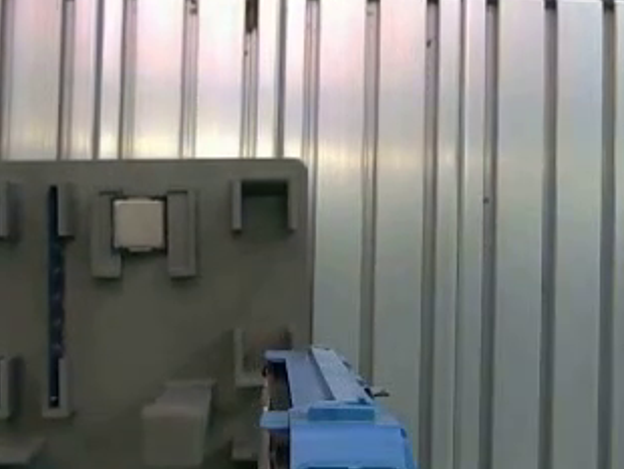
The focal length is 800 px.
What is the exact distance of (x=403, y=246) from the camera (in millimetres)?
527

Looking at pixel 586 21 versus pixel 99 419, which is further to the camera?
pixel 586 21

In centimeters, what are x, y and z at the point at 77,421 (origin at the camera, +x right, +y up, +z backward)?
(-14.9, -11.9, -50.0)

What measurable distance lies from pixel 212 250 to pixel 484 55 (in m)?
0.222

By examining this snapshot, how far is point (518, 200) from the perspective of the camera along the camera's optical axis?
1.754ft

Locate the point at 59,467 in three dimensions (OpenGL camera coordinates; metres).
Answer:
(-0.160, -0.148, -0.498)

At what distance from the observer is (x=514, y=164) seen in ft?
1.757

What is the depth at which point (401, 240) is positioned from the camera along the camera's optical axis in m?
0.527

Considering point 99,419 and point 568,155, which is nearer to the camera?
point 99,419

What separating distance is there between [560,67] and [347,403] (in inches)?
17.84

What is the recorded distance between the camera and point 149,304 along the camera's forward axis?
0.505 metres

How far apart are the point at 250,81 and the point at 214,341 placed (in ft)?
0.561

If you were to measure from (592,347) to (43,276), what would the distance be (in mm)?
361

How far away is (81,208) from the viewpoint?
0.502 meters

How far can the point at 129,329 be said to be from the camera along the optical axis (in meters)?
0.503

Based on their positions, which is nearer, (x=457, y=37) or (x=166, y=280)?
(x=166, y=280)

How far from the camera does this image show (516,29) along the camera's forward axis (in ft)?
1.771

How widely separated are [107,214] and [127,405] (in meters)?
0.122

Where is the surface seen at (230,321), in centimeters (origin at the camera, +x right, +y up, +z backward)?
(-5.2, -5.5, -50.8)

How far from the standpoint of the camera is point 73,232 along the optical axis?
50.0cm

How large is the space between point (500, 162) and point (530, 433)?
180 millimetres
